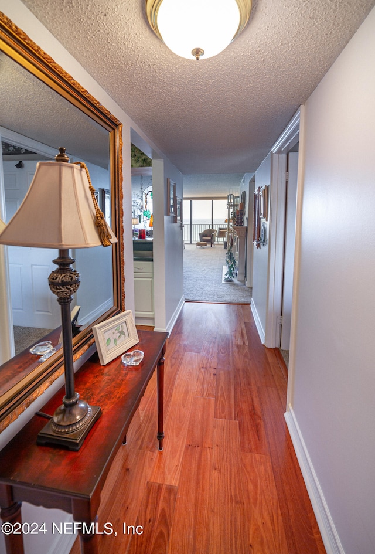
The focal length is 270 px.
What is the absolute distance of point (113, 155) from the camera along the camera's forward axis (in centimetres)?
159

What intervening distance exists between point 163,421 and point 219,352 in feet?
3.91

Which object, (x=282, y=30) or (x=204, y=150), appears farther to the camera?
(x=204, y=150)

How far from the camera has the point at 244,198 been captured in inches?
223

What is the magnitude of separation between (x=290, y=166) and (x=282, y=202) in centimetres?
34

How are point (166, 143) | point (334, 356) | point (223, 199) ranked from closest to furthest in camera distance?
point (334, 356)
point (166, 143)
point (223, 199)

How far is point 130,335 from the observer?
4.75ft

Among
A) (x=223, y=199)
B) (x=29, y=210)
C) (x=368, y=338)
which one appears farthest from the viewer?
(x=223, y=199)

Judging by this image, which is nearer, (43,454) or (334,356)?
(43,454)

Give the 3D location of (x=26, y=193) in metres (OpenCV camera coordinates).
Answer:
(-0.48, -0.25, 0.80)

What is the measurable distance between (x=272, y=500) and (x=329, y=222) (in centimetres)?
139

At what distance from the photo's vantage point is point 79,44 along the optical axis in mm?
1104

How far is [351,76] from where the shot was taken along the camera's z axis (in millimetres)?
1068

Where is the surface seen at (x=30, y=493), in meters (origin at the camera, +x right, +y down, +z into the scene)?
(-0.42, 0.58, 0.72)

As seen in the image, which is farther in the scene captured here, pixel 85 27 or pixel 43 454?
pixel 85 27

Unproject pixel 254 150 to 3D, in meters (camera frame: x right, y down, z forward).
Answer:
(0.70, -1.32, 2.81)

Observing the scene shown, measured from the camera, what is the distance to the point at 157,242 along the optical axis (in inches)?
122

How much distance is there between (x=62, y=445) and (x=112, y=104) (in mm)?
1722

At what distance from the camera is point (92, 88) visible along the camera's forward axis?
53.6 inches

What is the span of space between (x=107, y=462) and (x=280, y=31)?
5.26 ft

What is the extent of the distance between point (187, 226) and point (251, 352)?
12.5 m

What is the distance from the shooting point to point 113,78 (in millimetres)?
1354

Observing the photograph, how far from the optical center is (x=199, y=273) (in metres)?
7.00
